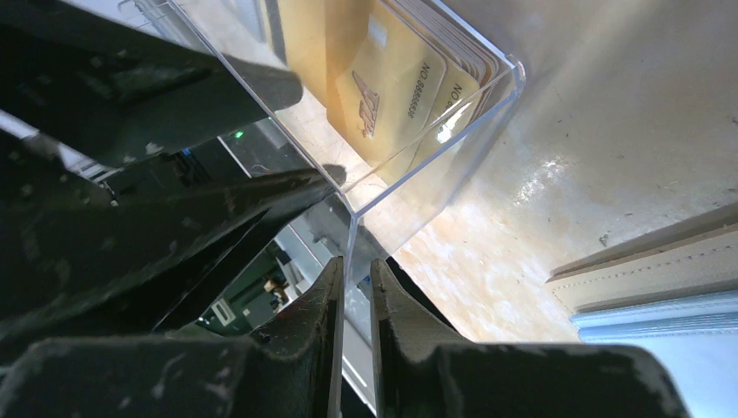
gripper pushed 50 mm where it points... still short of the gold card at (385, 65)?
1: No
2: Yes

1

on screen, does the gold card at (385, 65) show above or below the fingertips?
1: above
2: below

1

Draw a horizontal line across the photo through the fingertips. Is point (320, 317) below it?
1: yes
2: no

1

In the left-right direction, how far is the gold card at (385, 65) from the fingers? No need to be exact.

10 mm right

